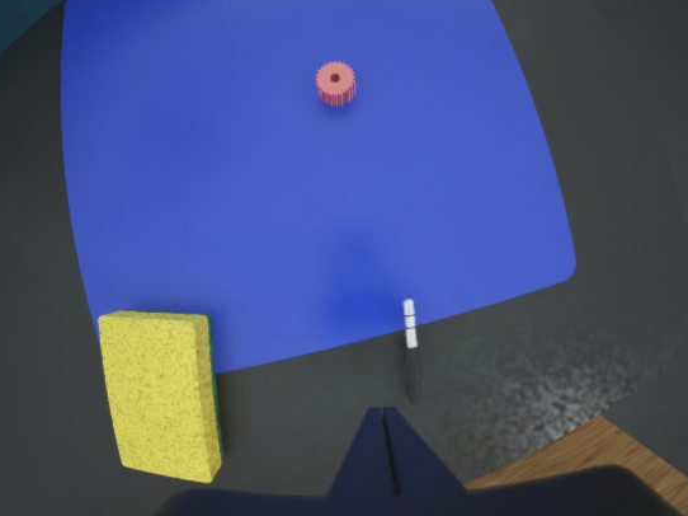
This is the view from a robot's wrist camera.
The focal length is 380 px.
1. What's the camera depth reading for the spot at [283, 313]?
232mm
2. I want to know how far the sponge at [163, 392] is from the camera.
204mm
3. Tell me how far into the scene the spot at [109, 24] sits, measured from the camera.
231mm
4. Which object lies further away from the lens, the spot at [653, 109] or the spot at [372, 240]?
the spot at [653, 109]
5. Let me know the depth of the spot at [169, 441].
205mm
